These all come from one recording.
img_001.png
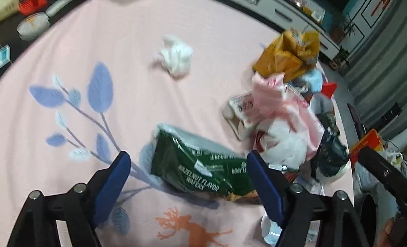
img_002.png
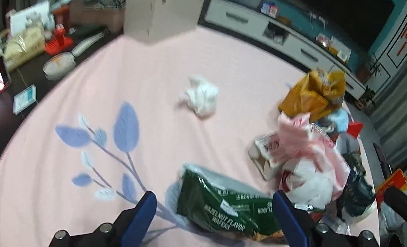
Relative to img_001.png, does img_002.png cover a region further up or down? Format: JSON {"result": "up"}
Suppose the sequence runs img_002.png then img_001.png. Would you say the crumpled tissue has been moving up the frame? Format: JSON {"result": "yes"}
